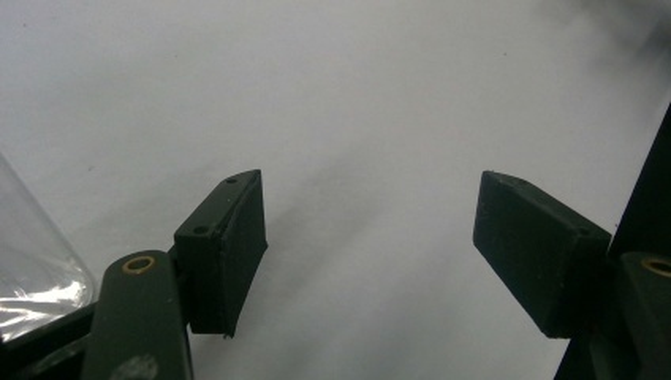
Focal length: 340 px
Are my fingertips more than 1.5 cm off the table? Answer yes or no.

yes

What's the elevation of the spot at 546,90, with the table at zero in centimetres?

Its height is 0.0 cm.

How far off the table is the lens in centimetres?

It's 13.0 cm up.

